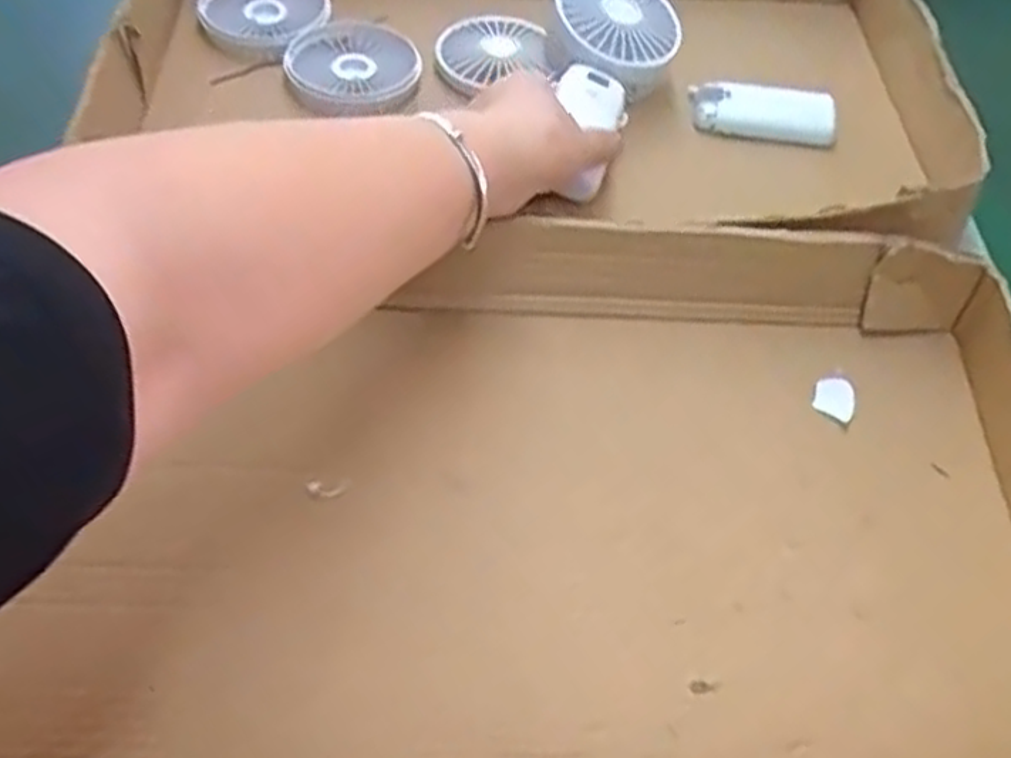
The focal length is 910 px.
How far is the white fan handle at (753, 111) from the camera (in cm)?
61.3
